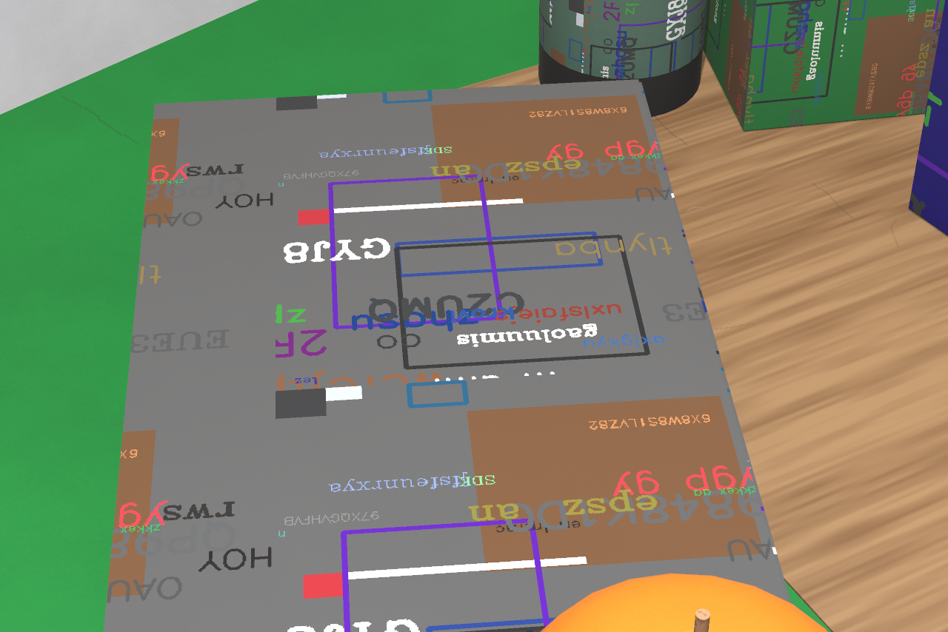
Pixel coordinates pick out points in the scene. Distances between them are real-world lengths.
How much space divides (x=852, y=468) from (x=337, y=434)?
0.420 feet

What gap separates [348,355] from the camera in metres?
0.456

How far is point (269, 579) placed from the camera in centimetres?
39.8

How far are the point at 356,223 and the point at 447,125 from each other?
54 mm

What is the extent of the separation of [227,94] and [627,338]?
0.631ft

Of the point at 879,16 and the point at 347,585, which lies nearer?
the point at 347,585

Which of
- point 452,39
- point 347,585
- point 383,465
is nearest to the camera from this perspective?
point 347,585

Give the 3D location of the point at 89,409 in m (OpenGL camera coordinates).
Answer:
(-0.100, -0.024, -0.474)

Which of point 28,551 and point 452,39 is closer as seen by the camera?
point 28,551

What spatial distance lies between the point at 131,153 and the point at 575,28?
0.142 meters

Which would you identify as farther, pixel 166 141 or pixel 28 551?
pixel 166 141

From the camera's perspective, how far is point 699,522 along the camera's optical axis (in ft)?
1.346

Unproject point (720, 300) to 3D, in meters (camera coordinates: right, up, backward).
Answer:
(0.068, 0.004, -0.506)

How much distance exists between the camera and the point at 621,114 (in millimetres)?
540

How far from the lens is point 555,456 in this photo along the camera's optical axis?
1.401ft

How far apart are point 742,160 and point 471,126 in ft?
0.283

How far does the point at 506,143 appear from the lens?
1.732 ft

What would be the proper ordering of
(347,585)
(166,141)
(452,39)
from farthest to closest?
1. (452,39)
2. (166,141)
3. (347,585)

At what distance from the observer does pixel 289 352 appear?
0.457 m

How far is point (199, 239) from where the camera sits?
49.3cm

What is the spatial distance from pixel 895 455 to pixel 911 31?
0.159 m

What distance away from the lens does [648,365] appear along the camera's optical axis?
452 millimetres

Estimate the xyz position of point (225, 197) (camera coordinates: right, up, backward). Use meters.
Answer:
(-0.069, 0.033, -0.508)
